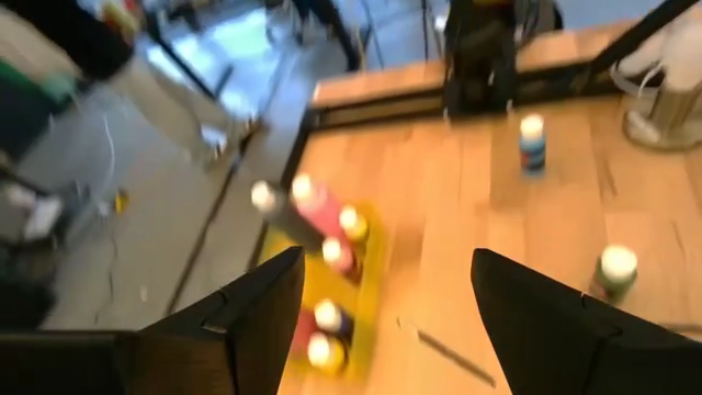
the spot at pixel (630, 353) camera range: 0.05 m
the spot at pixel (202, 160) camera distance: 2.48 m
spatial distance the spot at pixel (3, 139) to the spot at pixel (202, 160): 2.96 m
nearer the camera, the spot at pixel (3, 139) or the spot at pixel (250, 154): the spot at pixel (250, 154)
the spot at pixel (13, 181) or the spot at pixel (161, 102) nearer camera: the spot at pixel (161, 102)
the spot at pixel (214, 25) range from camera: 3.80 m
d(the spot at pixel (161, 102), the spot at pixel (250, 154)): 0.59 m
